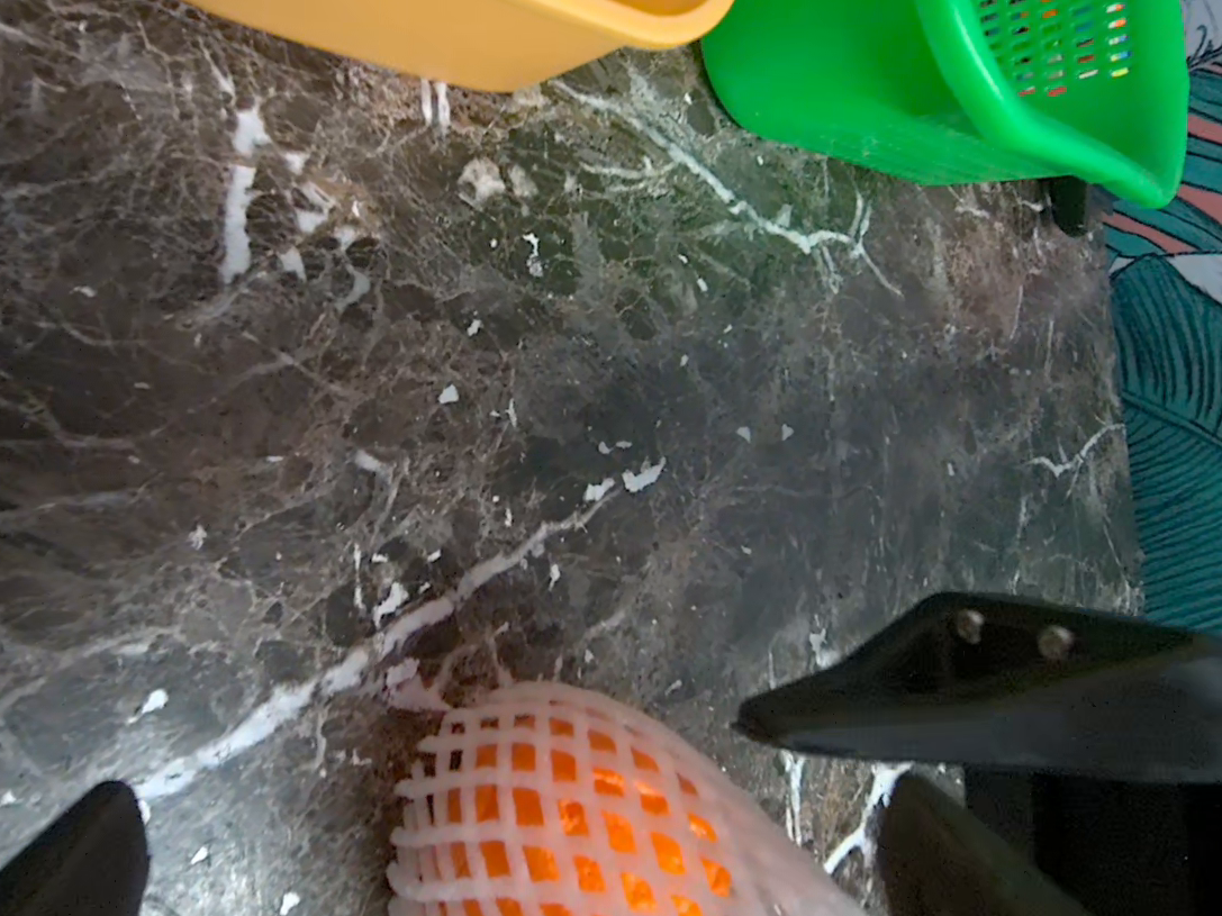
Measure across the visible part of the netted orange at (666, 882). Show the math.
Physical size ≈ 9.0 cm
Edges: (389, 882), (831, 882)
Size in pixels = 831 - 389 = 442 px
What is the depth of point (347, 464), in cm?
18.4
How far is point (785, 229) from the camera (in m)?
0.313
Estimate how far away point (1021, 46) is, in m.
0.377
